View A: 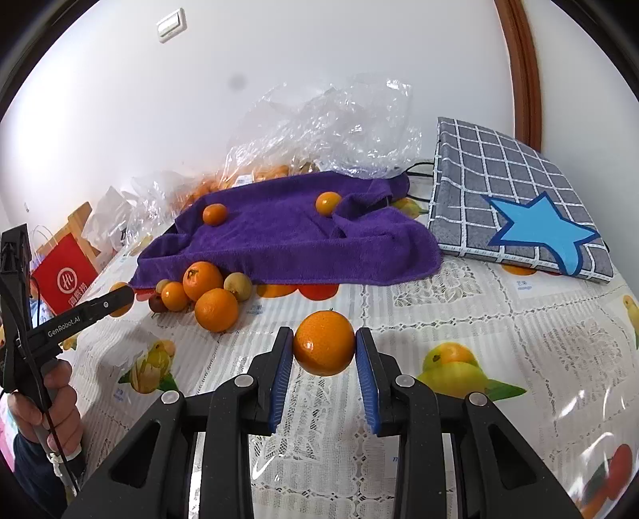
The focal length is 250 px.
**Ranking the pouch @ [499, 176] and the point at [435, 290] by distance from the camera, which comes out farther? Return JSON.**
{"estimate": "pouch @ [499, 176]"}

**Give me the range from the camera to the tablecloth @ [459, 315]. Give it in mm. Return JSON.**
{"estimate_mm": 167}

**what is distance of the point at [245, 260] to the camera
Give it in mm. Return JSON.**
{"estimate_mm": 232}

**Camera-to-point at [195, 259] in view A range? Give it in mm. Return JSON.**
{"estimate_mm": 241}

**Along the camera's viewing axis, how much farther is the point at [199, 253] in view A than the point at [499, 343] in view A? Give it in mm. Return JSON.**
{"estimate_mm": 102}

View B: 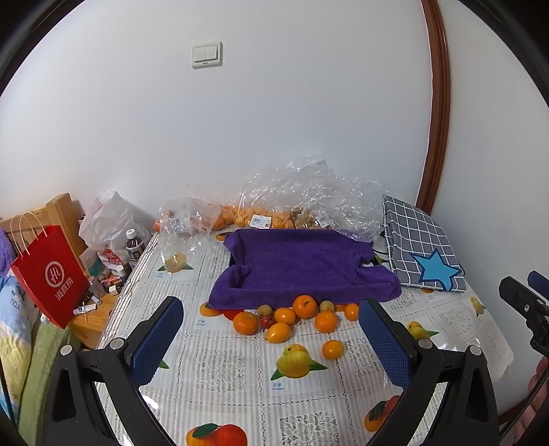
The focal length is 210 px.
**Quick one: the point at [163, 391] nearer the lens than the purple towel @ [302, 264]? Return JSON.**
{"estimate": true}

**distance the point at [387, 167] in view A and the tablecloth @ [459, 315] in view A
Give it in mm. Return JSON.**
{"estimate_mm": 233}

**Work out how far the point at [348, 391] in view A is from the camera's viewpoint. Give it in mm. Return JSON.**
{"estimate_mm": 142}

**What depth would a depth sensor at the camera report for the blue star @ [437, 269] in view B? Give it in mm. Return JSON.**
{"estimate_mm": 423}

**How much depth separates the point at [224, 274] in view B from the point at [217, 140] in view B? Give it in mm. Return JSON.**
{"estimate_mm": 178}

